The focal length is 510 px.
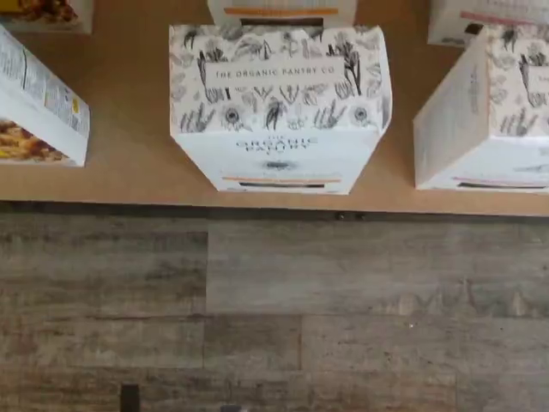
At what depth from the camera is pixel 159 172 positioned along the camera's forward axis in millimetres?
471

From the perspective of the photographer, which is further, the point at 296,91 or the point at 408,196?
the point at 408,196

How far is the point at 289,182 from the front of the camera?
1.345 feet

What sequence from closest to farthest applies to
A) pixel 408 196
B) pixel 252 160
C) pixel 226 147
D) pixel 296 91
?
pixel 296 91 → pixel 226 147 → pixel 252 160 → pixel 408 196

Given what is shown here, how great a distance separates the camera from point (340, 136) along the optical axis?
0.975 ft

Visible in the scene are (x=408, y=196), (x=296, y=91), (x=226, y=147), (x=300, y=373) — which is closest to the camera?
(x=296, y=91)

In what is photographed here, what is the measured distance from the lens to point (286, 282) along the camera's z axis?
52.8 centimetres

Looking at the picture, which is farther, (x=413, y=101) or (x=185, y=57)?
(x=413, y=101)

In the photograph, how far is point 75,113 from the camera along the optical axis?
0.445 meters

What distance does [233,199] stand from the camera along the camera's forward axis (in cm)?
46.9

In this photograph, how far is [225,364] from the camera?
1.695 feet

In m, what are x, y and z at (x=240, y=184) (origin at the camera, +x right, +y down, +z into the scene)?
(-0.034, -0.025, 0.432)

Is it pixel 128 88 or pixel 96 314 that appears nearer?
pixel 128 88

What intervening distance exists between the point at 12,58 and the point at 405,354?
42.0 centimetres

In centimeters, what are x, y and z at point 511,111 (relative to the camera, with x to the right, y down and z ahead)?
(12.7, -5.7, 28.7)

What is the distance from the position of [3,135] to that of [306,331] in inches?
12.59

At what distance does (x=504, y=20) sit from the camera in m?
0.419

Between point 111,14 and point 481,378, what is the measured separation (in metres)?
0.499

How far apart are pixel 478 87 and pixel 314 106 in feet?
0.324

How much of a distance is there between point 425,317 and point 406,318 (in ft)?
0.061

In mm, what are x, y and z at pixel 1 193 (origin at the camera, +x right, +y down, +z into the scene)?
(-255, -20, 474)

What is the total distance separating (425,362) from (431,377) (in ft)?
0.047

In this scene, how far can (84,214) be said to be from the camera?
542 millimetres
